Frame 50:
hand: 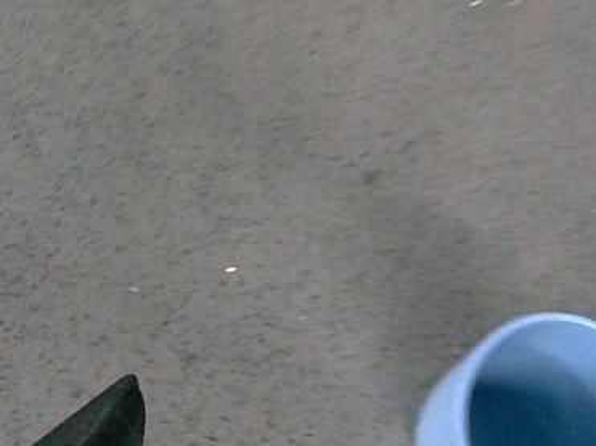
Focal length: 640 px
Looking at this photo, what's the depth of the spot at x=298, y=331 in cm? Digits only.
30.9
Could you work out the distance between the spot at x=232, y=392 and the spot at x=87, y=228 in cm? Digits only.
10.7
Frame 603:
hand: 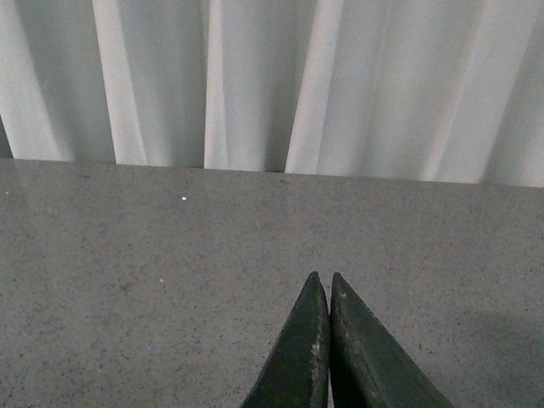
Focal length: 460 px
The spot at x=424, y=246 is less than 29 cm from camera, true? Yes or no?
No.
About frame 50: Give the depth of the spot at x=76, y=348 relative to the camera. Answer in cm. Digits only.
29.6
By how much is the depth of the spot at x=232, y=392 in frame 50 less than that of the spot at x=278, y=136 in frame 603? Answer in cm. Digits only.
36.1
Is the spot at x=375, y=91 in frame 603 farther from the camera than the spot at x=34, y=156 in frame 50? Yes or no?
Yes.
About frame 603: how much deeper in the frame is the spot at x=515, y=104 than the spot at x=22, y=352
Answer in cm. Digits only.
20.1
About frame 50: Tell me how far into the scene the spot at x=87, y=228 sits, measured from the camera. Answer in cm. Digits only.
32.1
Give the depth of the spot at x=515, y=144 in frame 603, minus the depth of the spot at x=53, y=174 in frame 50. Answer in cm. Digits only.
31.0
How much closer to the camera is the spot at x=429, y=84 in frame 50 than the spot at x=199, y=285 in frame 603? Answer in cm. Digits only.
9.3
